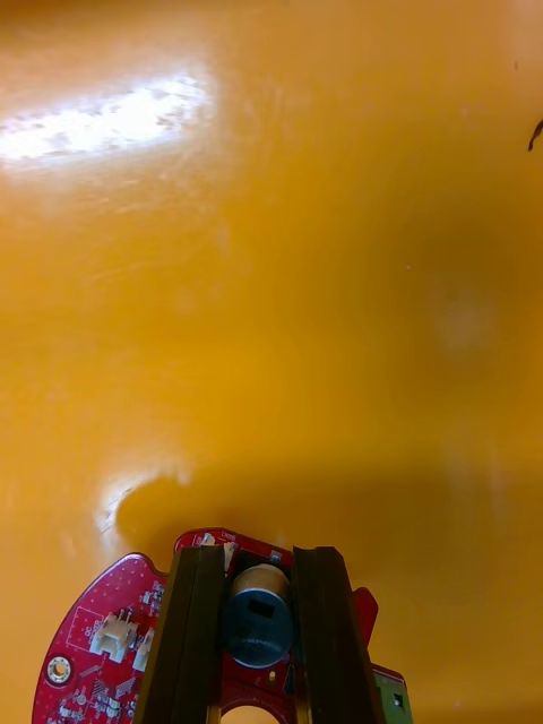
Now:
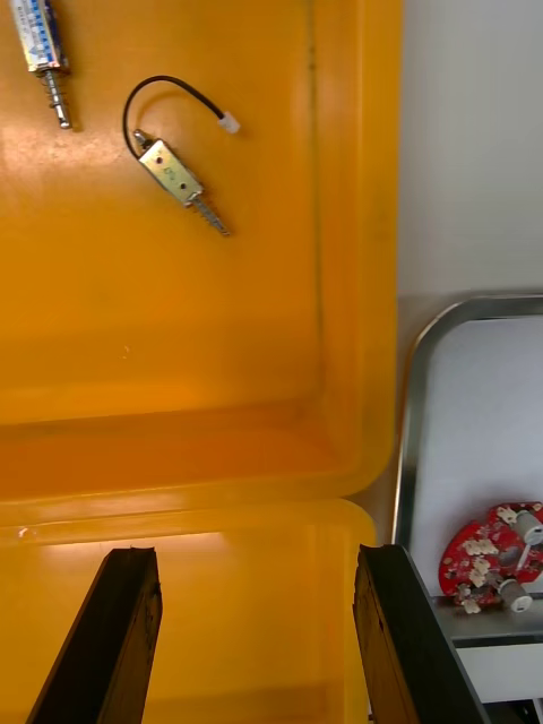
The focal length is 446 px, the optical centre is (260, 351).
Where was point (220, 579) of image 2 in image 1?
[326, 401]
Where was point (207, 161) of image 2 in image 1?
out of view
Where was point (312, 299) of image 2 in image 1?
out of view
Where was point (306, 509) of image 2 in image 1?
out of view
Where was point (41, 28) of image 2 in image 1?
out of view
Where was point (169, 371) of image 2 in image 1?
out of view
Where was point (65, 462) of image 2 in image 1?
out of view
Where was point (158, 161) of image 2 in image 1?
out of view
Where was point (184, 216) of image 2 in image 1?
out of view
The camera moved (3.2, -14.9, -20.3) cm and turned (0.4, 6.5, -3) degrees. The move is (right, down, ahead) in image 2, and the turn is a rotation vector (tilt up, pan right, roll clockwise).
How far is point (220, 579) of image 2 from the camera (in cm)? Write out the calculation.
In image 1: (326, 401)
Lens distortion: small
Corrected for the turn = (326, 401) rotated by (-0.4, -6.5, 3) degrees = (272, 406)
Shift in y = 406 - 579 = -173 px
Pixels from centre = 406 - 351 = 55 px
Depth = (focal length * move down - pixels from centre * move ahead) / shift = (446 * (-14.9) - 55 * (-20.3)) / (-173) = (-6645.4 - (-1116.5)) / (-173) = -5528.9 / (-173) = 32.0 cm
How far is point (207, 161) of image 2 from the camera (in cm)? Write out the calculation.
In image 1: out of view, so can't triangulate
Estimated depth: about 21.8 cm
